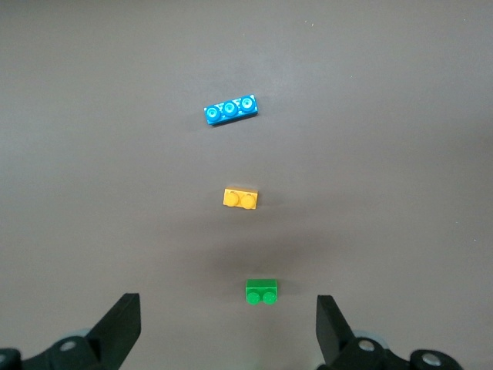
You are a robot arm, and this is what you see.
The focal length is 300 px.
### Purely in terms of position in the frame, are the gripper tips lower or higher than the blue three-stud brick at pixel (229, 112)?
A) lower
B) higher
A

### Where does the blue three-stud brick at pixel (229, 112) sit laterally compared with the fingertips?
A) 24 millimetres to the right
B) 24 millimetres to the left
B

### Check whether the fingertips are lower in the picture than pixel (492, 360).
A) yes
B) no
B

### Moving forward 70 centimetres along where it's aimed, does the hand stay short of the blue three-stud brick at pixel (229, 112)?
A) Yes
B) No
B

